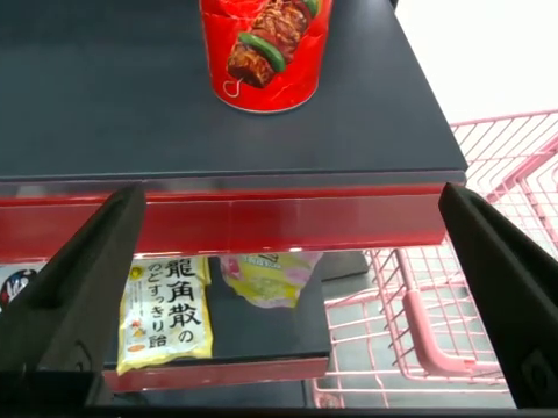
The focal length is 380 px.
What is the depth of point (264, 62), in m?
0.20
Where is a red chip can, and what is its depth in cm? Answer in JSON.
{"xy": [266, 34], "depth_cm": 18.9}
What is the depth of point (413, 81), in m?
0.25
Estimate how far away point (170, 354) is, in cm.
52.5
